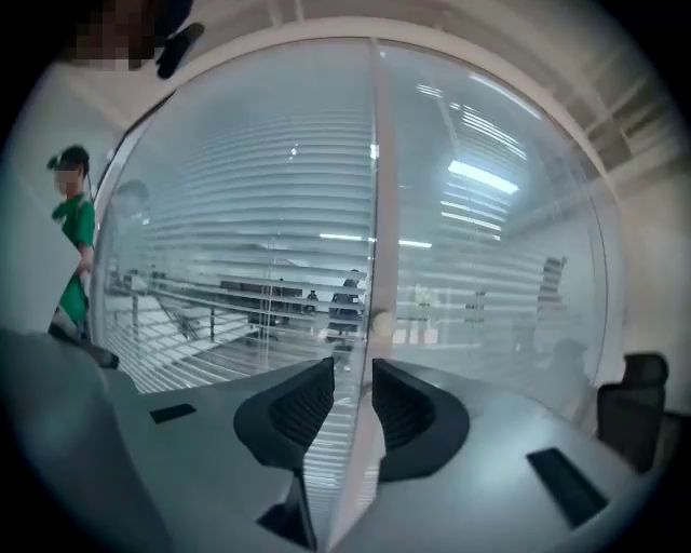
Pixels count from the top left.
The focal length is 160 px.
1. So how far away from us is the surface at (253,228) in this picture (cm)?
22.4 cm
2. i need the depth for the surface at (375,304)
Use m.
0.191 m
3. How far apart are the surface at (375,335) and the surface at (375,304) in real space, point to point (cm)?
3.7 cm
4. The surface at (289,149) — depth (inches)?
9.2 in
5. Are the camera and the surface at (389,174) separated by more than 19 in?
no
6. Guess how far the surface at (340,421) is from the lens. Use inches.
7.1 in
